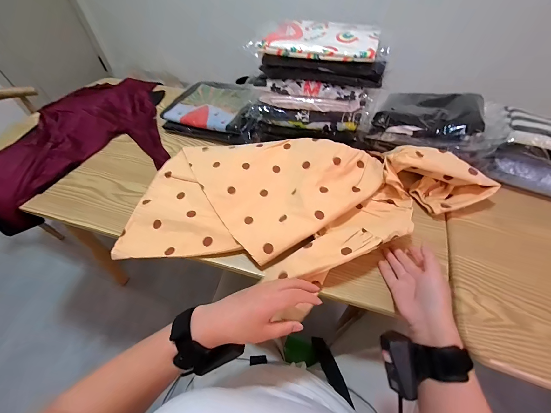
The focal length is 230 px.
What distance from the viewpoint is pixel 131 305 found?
1.097m

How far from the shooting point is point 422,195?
49.8 cm

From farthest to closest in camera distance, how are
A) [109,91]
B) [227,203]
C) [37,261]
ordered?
[37,261] > [109,91] > [227,203]

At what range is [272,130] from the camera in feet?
1.983

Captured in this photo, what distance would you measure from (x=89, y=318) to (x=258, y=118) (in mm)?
1157

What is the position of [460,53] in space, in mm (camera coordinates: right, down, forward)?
(825, -680, 1041)

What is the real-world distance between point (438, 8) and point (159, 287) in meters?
1.833

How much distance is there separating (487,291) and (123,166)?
0.803 m

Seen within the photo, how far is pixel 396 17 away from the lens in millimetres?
1152

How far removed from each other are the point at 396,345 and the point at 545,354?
235 mm

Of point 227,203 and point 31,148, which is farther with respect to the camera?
point 31,148

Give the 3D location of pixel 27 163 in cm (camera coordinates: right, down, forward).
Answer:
(-59.5, -10.3, 56.0)

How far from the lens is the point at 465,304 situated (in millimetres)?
373

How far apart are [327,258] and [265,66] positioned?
419 mm

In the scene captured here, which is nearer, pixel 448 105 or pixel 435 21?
pixel 448 105

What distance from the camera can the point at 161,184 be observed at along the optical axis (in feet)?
1.752

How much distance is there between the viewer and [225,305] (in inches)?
11.81

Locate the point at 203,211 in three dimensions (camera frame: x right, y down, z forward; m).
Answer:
(-0.151, 0.011, 0.487)

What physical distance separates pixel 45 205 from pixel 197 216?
1.172 ft

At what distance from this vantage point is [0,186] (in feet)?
1.720

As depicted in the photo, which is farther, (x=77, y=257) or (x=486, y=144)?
(x=77, y=257)

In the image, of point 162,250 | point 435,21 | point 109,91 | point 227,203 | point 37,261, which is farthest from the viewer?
point 37,261

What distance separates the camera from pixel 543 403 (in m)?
0.980
